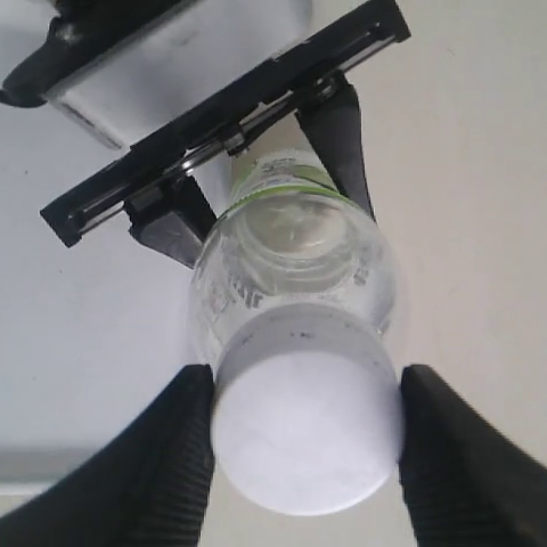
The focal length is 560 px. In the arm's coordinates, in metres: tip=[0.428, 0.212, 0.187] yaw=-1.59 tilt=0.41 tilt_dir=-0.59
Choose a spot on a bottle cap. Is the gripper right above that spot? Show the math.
Bottle cap: at (305, 416)
Spot straight below the gripper: (212, 302)
Offset right in the picture ≈ -0.006 m (as if seen from straight overhead; perspective puts the point's pixel right of the landing spot)
Offset up in the picture ≈ 0.005 m (as if seen from straight overhead; perspective puts the point's pixel below the landing spot)
Picture right, in the arm's axes = (cos(yaw), sin(yaw)) = (cos(-1.59), sin(-1.59)) = (-0.019, -1.000)
Picture up, in the arm's axes = (-sin(yaw), cos(yaw)) = (1.000, -0.019)
Move = offset right × picture right + offset up × picture up = -0.006 × (-0.019, -1.000) + 0.005 × (1.000, -0.019) = (0.005, 0.006) m
Goal = tip + move = (0.428, 0.212) + (0.005, 0.006) = (0.433, 0.218) m
Length of the move = √(0.005² + 0.006²) = 0.008 m
Lined up (within 0.02 m)? 0.008 < 0.02, so yes
